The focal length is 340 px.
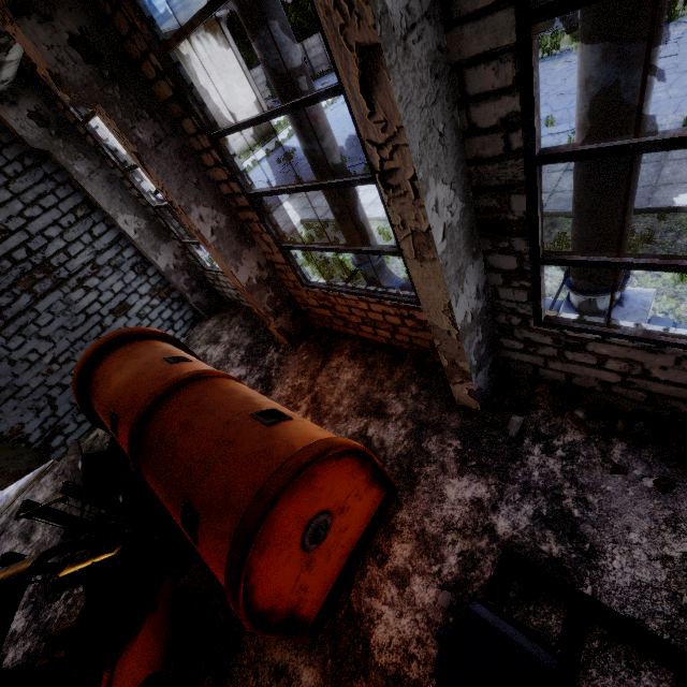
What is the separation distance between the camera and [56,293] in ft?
27.8

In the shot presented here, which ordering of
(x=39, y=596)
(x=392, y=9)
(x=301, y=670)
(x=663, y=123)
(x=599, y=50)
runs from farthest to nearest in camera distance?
1. (x=663, y=123)
2. (x=39, y=596)
3. (x=301, y=670)
4. (x=599, y=50)
5. (x=392, y=9)

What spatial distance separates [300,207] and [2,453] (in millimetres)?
13140

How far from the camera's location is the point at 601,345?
12.9 ft

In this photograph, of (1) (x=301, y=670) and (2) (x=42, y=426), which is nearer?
(1) (x=301, y=670)

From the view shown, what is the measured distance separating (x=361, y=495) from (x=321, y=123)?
5.53m

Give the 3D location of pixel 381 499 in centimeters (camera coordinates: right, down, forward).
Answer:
(55, 225, 494)

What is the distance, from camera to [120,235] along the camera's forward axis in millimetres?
9188

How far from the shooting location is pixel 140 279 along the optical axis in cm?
975

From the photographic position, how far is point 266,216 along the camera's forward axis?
20.3 ft

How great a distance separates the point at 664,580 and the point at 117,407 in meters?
7.51

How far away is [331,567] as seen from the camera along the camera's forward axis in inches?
172

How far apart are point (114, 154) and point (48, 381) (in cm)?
585

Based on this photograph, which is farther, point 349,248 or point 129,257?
point 129,257

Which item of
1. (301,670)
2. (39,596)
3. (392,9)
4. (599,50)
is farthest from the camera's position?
(39,596)

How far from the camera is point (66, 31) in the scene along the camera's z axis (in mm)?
4363

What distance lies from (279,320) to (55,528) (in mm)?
6742

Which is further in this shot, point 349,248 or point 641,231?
point 641,231

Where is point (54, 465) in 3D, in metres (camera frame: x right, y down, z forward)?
(-7.82, 3.29, 9.28)

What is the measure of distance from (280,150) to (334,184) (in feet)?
78.0

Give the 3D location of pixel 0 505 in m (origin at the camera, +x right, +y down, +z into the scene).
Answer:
(-9.31, 4.39, 9.33)

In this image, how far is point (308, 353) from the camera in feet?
25.9

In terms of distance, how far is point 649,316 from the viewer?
17.0 feet
